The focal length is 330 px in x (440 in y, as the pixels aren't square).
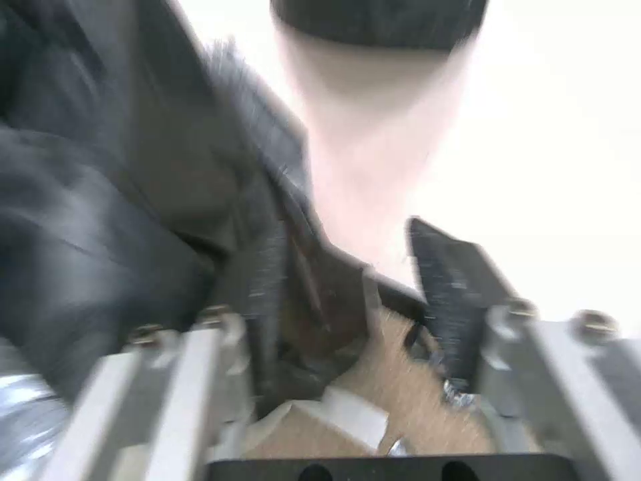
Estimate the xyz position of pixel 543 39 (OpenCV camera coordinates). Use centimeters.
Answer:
(24.3, -16.5, 35.1)

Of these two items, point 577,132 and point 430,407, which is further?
point 430,407

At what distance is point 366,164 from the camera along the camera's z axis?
52.3cm

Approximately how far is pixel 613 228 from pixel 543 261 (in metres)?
0.086

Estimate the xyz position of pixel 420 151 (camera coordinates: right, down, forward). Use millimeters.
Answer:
(143, -96, 471)

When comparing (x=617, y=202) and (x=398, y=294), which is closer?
(x=617, y=202)

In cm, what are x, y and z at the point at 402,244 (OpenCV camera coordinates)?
(14.2, 0.6, 57.1)

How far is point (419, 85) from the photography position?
0.427 meters

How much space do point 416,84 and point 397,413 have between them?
1.302ft

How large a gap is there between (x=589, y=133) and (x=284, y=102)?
0.414 meters

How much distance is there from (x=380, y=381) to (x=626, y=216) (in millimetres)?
394

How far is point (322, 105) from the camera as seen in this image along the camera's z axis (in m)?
0.503

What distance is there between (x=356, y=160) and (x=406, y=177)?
83mm

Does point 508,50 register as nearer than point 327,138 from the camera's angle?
Yes

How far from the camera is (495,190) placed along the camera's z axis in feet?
1.488

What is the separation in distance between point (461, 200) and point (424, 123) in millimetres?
107

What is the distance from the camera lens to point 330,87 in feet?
1.581

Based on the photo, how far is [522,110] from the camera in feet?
1.285

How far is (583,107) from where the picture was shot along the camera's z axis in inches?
14.33

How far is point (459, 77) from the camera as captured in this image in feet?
1.323

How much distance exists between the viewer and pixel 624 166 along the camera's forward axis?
37.6 centimetres
